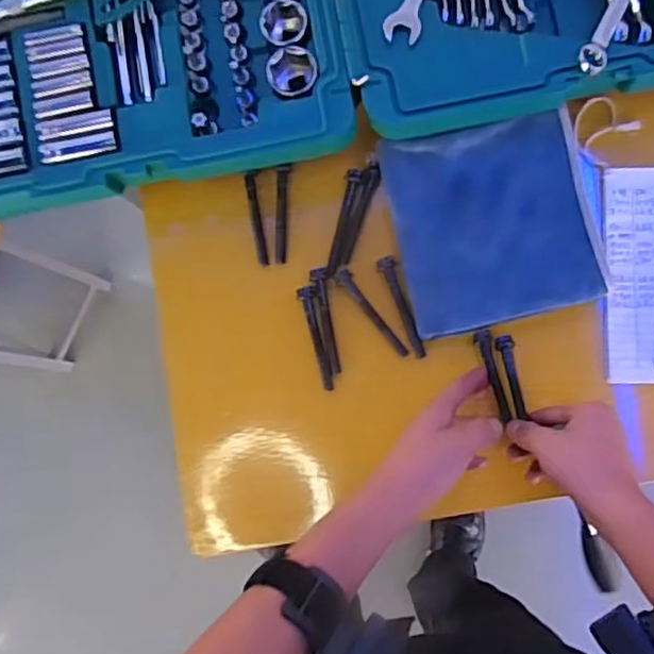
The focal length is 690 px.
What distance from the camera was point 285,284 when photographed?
0.626 meters

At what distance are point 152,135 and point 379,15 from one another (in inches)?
8.37

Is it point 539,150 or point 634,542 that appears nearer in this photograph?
point 634,542

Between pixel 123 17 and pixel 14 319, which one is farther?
pixel 14 319

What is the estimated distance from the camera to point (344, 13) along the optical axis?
1.885 ft

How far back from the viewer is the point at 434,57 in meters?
0.564

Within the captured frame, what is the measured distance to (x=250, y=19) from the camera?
0.614 meters

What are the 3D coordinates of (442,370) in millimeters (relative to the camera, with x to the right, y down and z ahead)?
(103, 39, 597)

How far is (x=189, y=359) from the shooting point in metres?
0.627

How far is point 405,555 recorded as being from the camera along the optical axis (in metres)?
1.208

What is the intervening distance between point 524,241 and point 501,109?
112 mm

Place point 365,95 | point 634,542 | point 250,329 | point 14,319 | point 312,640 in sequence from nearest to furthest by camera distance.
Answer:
point 312,640 → point 634,542 → point 365,95 → point 250,329 → point 14,319

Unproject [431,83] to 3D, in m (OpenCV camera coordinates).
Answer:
(0.087, -0.197, 0.561)

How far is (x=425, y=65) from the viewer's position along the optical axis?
1.850 ft

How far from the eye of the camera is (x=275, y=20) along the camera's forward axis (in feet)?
1.961

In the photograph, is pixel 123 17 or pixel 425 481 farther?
pixel 123 17

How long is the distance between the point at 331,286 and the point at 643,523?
31.9cm

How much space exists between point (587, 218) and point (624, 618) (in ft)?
1.047

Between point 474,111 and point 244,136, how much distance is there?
0.192 meters

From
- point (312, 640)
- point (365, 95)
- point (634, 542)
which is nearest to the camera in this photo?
point (312, 640)

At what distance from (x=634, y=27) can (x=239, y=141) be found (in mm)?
335

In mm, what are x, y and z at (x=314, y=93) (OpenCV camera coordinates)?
(-8, -191, 575)

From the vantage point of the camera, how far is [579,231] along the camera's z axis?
57.6 cm
